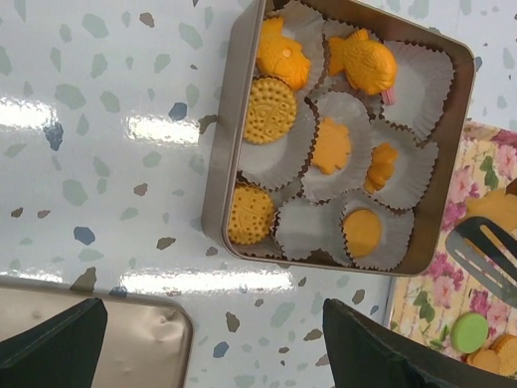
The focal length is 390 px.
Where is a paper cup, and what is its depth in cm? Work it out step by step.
Pixel: (425, 70)
Endpoints: (417, 137), (419, 46)
Size in pixels = sqrt((419 - 417)^2 + (137 - 46)^2) = 91 px
Physical size ≈ 7.3 cm
Distance from the camera = focal length * physical size / size in pixels = 390 * 7.3 / 91 = 31.3 cm
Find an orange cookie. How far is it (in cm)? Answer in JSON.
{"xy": [509, 347], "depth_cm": 42.5}
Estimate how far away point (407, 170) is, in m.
0.34
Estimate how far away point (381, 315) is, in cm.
38.0
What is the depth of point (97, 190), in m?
0.28
